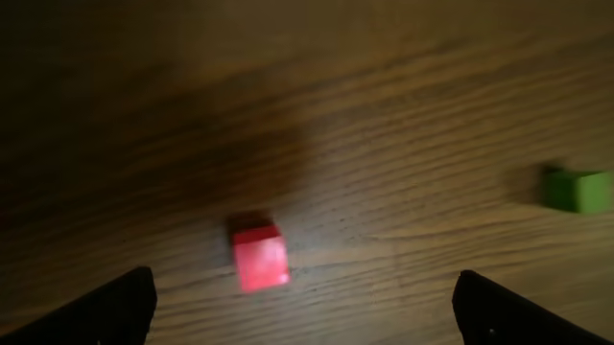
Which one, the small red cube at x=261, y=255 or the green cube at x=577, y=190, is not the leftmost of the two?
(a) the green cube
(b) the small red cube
a
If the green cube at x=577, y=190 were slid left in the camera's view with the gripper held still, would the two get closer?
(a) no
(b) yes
b
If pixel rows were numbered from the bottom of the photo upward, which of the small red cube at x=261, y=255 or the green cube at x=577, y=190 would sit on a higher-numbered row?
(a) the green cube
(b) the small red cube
a
